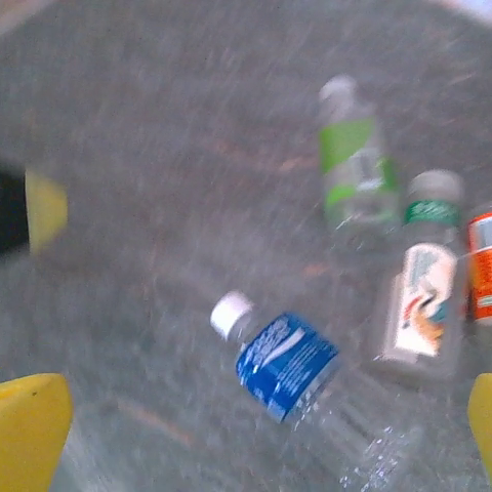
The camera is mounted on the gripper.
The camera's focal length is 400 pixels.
distance from camera to the blue-labelled bottle located at <347, 419> - 11.7 in
the white cap located at <234, 304> max extent - 1.3 in
